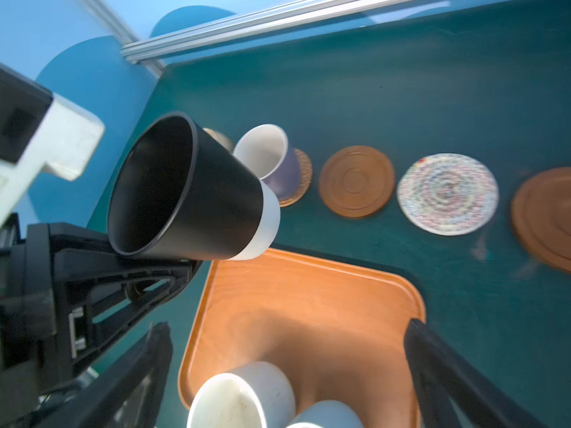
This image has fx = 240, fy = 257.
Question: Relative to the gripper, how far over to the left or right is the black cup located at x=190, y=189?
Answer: Should be 0.05 m left.

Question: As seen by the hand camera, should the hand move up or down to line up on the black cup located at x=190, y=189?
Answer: It has to go up to point at the black cup located at x=190, y=189.

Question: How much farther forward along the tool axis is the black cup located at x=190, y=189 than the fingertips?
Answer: 0.05 m along the approach axis.

